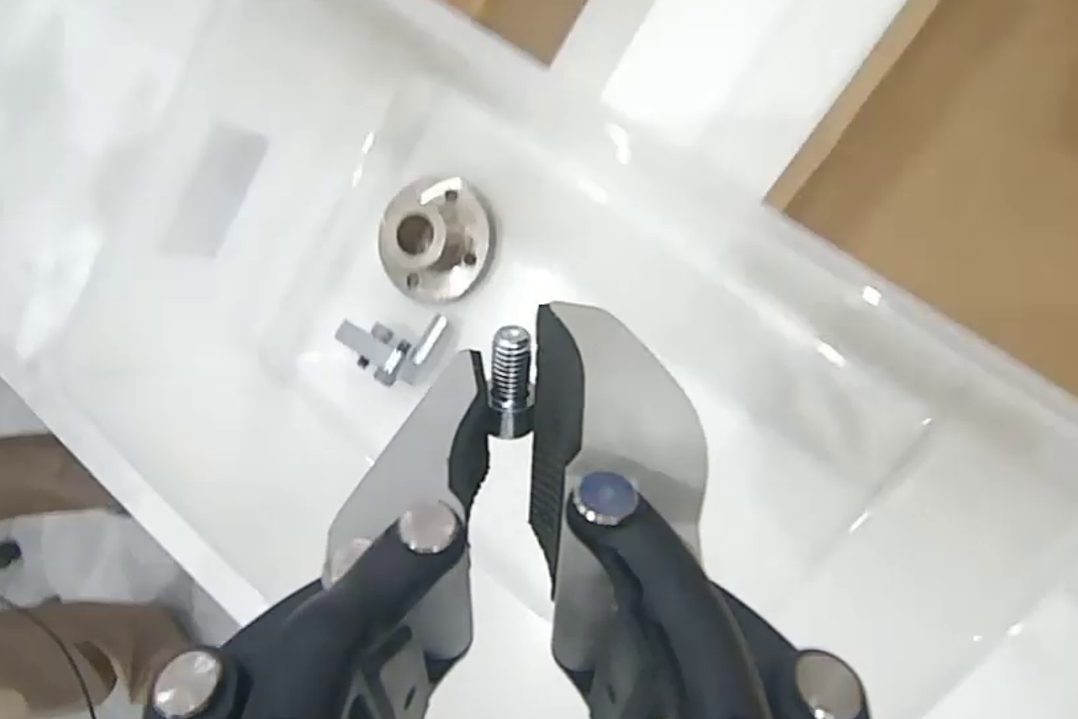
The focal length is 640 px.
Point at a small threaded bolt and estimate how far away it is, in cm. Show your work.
Location: (510, 384)
Edge pixels: (508, 439), (511, 325)
Span in pixels = sqrt((511 - 508)^2 + (439 - 325)^2) = 114 px
Physical span: about 2.1 cm
Distance = focal length * physical span / span in pixels = 640 * 2.1 / 114 = 11.8 cm
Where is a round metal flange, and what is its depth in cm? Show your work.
Location: (435, 235)
Edge pixels: (437, 176), (437, 306)
Span in pixels = 306 - 176 = 130 px
Physical span: about 5.8 cm
Distance = focal length * physical span / span in pixels = 640 * 5.8 / 130 = 28.6 cm
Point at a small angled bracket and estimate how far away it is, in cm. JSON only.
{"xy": [390, 350], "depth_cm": 28.6}
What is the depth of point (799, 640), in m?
0.251
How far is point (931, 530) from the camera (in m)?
0.233
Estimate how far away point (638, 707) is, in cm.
7.4
